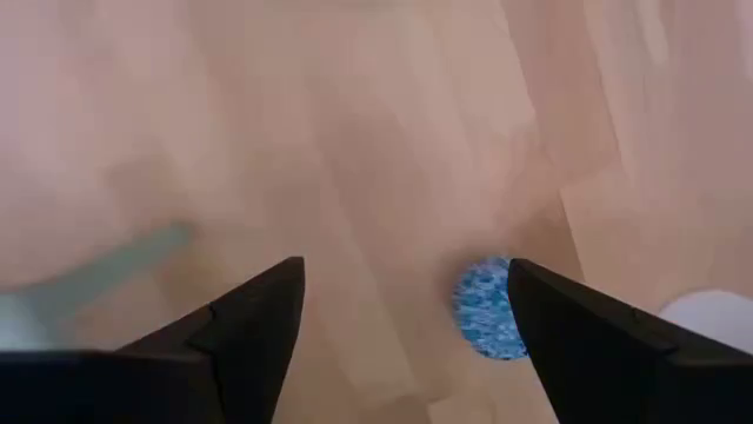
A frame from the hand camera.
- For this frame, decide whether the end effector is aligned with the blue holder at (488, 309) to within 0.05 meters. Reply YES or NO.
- NO.
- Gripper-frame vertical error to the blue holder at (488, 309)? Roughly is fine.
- It's 8 centimeters down.
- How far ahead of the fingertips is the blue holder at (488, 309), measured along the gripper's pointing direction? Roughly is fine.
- It's 10 centimeters.
